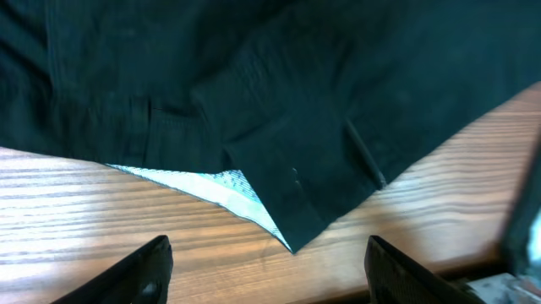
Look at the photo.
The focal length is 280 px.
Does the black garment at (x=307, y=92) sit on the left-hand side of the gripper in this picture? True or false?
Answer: false
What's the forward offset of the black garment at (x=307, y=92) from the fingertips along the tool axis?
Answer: 16 cm
